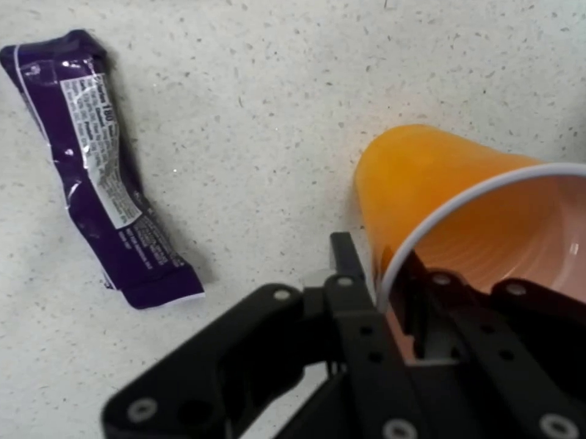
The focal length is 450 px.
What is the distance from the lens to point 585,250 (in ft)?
0.543

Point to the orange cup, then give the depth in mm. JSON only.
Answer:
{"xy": [412, 177], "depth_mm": 155}

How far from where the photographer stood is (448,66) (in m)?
0.223

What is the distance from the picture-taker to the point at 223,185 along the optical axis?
24.2cm

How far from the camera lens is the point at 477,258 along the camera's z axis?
202mm

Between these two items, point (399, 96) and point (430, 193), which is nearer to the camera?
point (430, 193)

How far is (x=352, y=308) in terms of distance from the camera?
11.1 cm

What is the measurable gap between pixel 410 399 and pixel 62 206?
223mm

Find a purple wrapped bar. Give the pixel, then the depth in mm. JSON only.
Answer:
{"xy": [83, 164], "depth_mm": 199}

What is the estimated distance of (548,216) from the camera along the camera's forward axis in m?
0.177

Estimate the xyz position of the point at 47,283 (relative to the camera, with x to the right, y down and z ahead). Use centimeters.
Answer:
(-14.4, 3.8, 26.2)

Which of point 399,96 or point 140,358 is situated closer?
point 399,96

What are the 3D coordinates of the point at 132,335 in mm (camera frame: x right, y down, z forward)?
(-102, 74, 283)

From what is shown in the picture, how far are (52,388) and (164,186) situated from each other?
0.170 m

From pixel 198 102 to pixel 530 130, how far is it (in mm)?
177

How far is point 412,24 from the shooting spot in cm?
21.3

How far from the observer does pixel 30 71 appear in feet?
0.633

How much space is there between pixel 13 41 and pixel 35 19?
15mm

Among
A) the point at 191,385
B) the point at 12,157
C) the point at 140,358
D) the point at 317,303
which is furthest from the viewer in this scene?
the point at 140,358
